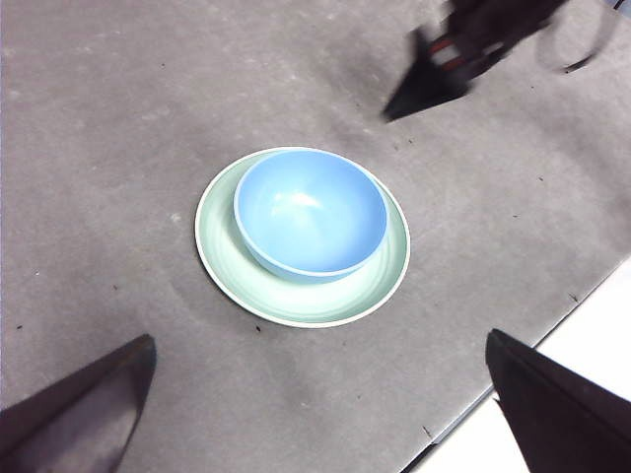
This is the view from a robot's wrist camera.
For my lab report, what is the width of the bowl? Roughly is fine. Reply in plain English.
I'd say 14 cm.
What's the depth to the plate? Roughly is fine. Reply in plain English.
Roughly 39 cm.
